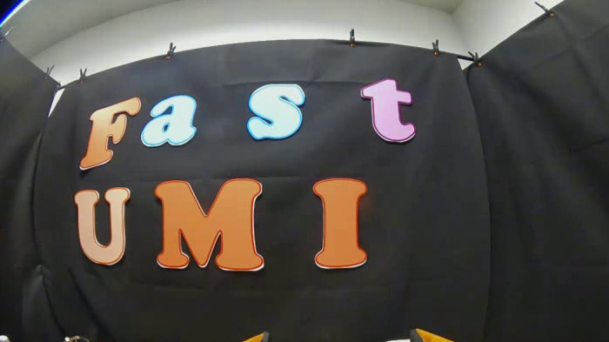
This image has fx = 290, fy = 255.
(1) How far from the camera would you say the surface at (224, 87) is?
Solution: 92.3 centimeters or so.
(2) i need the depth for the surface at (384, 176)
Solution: Roughly 86.0 centimeters from the viewpoint.
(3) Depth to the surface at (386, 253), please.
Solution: It's 77.7 centimeters away.
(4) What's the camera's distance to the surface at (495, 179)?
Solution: Estimated at 82.2 centimeters.
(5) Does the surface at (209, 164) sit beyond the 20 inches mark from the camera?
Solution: yes
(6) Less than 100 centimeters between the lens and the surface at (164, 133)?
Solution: yes
